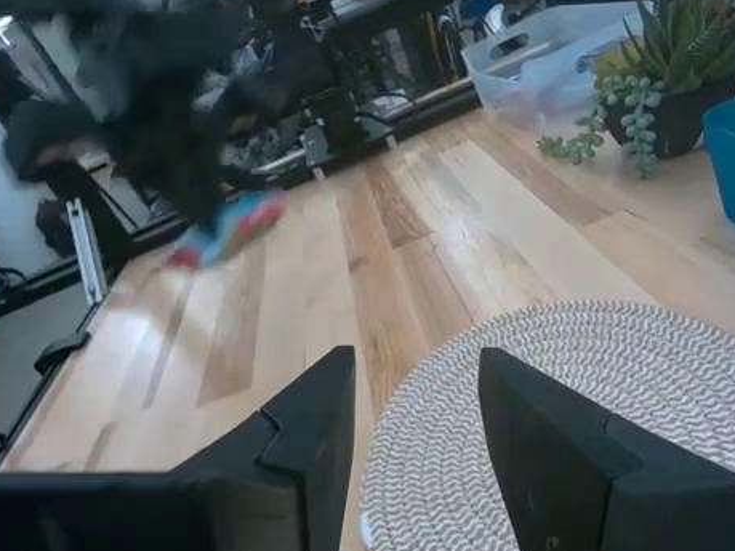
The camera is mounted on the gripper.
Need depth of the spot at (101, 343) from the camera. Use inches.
21.4 inches
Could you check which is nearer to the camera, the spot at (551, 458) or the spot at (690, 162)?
the spot at (551, 458)
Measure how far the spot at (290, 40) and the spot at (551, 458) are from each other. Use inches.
26.3 inches
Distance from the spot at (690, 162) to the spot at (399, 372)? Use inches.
11.0 inches
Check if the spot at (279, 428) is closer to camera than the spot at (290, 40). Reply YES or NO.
YES
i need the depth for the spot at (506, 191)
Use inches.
18.5 inches
